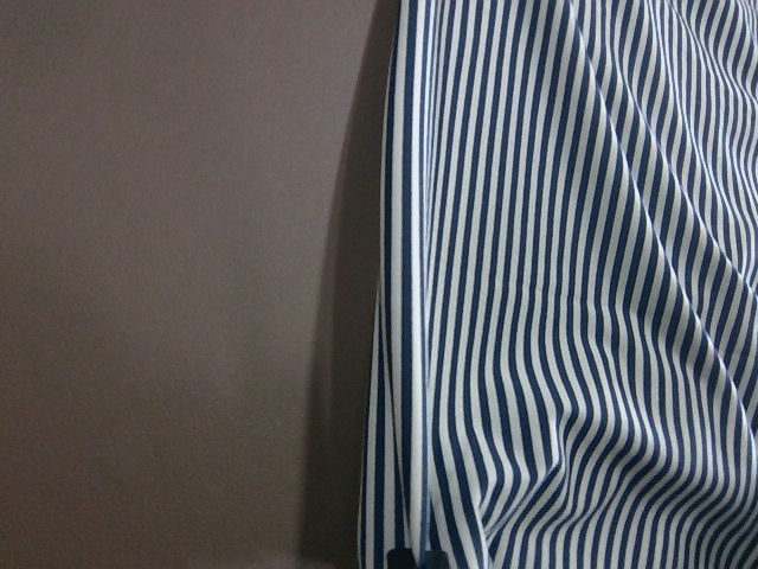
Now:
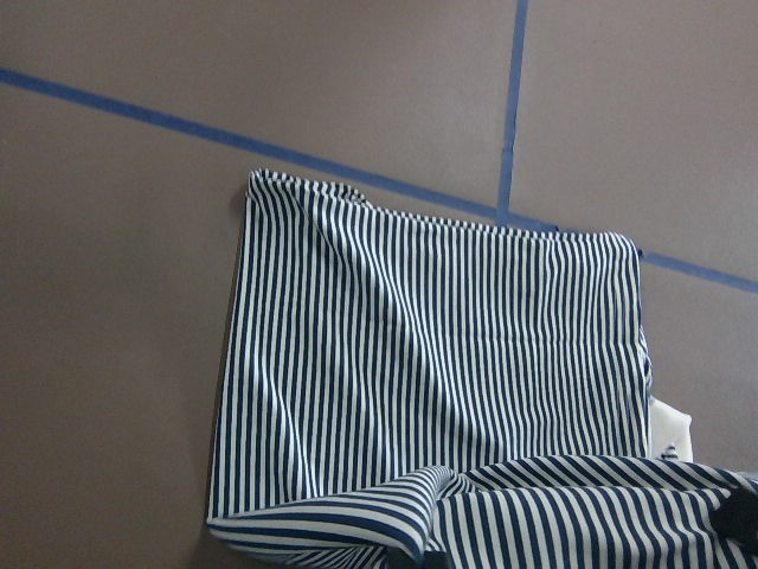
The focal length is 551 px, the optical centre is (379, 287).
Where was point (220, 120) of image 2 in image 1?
out of view
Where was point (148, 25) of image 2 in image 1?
out of view
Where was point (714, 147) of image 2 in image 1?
out of view
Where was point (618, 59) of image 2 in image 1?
out of view
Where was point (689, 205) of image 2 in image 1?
out of view
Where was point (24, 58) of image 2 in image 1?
out of view
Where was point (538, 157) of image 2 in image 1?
out of view
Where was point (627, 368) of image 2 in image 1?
out of view
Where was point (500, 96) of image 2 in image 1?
out of view
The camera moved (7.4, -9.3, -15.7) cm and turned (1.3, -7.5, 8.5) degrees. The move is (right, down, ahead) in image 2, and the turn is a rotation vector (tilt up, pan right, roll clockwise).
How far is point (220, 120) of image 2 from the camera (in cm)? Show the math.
In image 1: out of view, so can't triangulate
Depth by eye ≈ 38.6 cm
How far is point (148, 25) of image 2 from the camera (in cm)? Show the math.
In image 1: out of view, so can't triangulate
Depth by eye ≈ 38.9 cm
